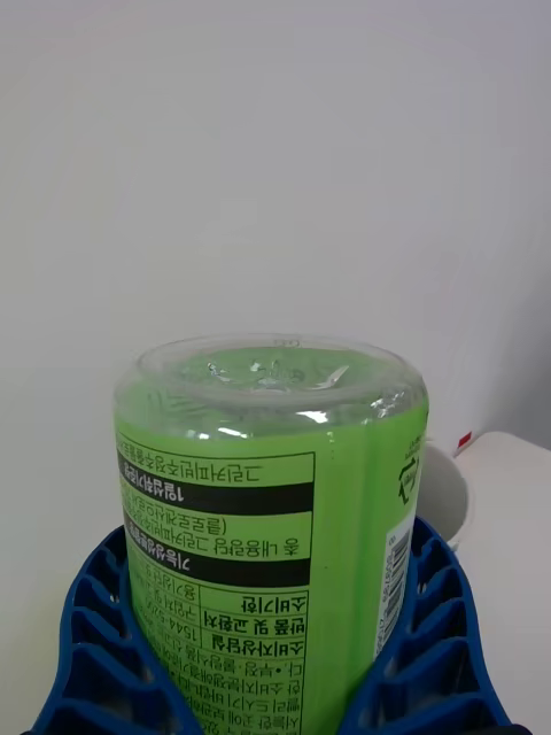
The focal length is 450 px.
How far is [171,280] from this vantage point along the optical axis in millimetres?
370

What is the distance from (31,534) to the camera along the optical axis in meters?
0.356

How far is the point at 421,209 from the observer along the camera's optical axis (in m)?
0.542

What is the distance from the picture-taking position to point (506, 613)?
573 millimetres

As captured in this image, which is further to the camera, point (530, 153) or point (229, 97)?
point (530, 153)

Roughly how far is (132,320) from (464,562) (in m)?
0.579

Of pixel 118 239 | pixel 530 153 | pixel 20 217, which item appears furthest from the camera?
pixel 530 153

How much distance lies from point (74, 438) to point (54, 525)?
3.08 inches

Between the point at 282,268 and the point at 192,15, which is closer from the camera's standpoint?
the point at 192,15

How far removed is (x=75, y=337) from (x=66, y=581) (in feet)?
0.722

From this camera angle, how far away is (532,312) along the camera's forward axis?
2.719 feet

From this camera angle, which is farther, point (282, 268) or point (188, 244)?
point (282, 268)

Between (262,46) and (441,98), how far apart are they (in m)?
0.248

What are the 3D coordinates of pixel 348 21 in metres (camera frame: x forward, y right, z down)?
(0.406, 0.068, -0.317)

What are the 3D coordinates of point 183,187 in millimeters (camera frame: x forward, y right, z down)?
(358, -72, -145)

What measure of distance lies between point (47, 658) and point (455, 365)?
63.6 centimetres

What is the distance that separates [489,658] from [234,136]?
628 millimetres

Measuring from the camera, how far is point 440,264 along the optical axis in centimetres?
59.8

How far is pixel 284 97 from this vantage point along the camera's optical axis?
39.0 centimetres

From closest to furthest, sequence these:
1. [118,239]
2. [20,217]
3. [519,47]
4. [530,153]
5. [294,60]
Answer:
[20,217]
[118,239]
[294,60]
[519,47]
[530,153]

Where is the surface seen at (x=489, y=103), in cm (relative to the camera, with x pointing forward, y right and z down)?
(55.7, 26.9, -33.2)

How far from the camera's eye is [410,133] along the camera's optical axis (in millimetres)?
494

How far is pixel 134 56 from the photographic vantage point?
308 mm
